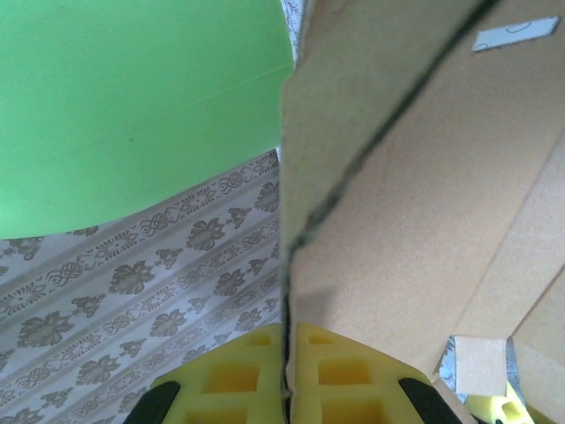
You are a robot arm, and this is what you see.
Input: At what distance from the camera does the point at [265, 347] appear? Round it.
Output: 3 inches
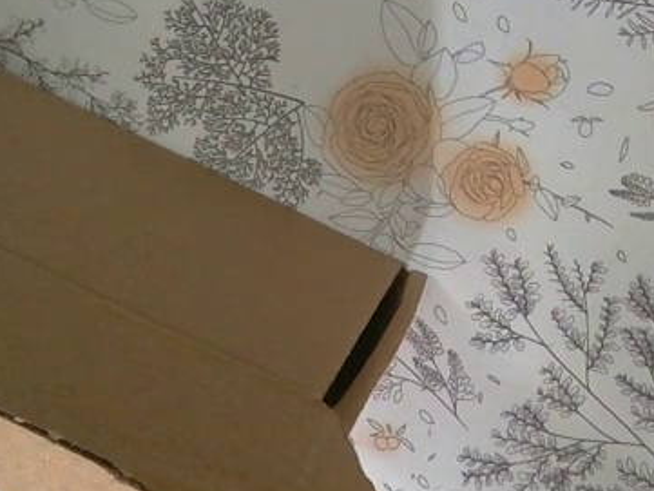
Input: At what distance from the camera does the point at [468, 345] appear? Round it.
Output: 10 inches
